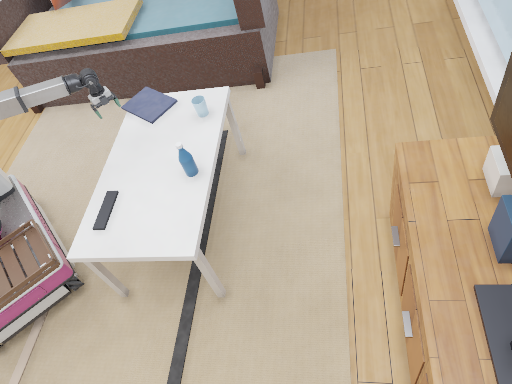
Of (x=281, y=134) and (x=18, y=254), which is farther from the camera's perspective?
(x=281, y=134)

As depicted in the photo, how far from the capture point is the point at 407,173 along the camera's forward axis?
152.4cm

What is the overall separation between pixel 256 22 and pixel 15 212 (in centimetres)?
175.7

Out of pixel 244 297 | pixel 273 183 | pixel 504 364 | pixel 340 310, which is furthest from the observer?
pixel 273 183

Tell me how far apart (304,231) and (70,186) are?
5.051 feet

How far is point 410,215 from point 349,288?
0.548m

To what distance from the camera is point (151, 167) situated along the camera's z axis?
187.7 centimetres

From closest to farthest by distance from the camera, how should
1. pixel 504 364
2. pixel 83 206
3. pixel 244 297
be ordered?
pixel 504 364
pixel 244 297
pixel 83 206

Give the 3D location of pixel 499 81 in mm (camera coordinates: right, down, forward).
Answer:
(1128, -512, 1893)

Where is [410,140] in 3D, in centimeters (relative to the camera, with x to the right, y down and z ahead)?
(85.7, -28.6, 226.7)

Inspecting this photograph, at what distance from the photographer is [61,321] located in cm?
200.7

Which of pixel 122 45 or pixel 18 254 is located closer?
pixel 18 254

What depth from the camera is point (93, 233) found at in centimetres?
170.4

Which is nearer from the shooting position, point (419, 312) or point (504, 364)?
point (504, 364)

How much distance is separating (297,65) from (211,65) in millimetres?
607

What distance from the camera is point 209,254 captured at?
2.069 m

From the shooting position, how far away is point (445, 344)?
1.144 m

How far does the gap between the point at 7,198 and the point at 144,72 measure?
1208mm

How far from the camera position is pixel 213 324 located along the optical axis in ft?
6.031

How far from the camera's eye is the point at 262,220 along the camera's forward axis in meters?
2.131

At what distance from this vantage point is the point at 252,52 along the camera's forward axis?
8.680 feet

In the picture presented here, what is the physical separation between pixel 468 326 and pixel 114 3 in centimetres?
298.6

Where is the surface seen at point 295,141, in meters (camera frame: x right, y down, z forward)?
(0.235, -0.300, 2.431)
